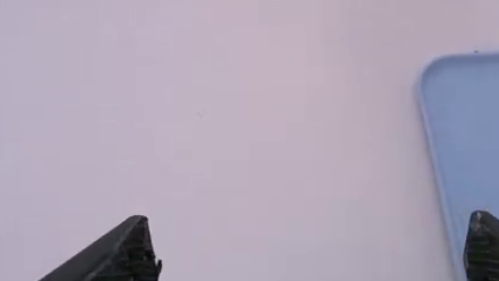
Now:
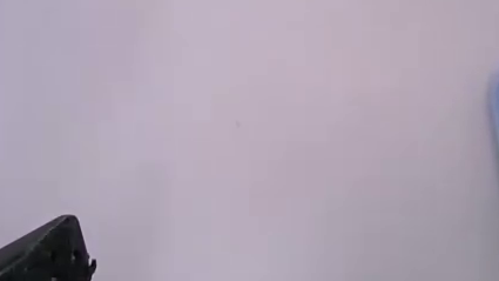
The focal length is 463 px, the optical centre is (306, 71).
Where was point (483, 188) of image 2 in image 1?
[413, 156]
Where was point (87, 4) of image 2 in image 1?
[67, 17]
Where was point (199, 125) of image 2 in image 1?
[165, 112]
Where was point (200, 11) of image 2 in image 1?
[170, 22]
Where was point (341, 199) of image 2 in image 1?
[291, 169]
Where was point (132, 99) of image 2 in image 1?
[104, 93]
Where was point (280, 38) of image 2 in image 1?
[239, 43]
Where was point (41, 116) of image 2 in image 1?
[17, 109]
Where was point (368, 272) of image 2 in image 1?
[315, 227]
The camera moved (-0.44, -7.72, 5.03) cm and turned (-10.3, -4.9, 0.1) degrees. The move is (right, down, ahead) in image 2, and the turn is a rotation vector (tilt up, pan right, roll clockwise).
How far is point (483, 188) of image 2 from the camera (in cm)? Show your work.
Match in image 1: (413, 156)
Lens distortion: small
With the camera's turn undone = (413, 156) rotated by (10.3, 4.9, -0.1) degrees = (454, 73)
Disparity in y = 73 - 188 = -115 px
Pixels from centre = 73 - 71 = 2 px
Depth = (focal length * move down - pixels from centre * move ahead) / disparity = (463 * (-7.72) - 2 * 5.03) / (-115) = (-3574.36 - 10.06) / (-115) = -3584.42 / (-115) = 31.2 cm
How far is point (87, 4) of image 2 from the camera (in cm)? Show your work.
Match in image 1: (67, 17)
Lens distortion: small
With the camera's turn undone = (67, 17) rotated by (10.3, 4.9, -0.1) degrees = (107, -66)
Disparity in y = -66 - 4 = -70 px
Pixels from centre = -66 - 71 = -137 px
Depth = (focal length * move down - pixels from centre * move ahead) / disparity = (463 * (-7.72) - (-137) * 5.03) / (-70) = (-3574.36 - (-689.11)) / (-70) = -2885.25 / (-70) = 41.2 cm
